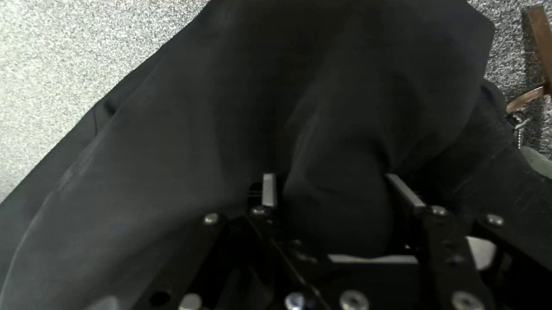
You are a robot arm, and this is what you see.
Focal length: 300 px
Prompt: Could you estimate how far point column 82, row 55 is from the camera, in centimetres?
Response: 111 centimetres

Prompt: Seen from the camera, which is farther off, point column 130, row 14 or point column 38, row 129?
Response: point column 38, row 129

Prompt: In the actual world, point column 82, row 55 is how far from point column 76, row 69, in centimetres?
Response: 8 centimetres

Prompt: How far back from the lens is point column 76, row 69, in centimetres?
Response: 116 centimetres

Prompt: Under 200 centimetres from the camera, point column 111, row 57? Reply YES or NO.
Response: YES

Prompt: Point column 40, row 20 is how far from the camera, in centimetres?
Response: 111 centimetres

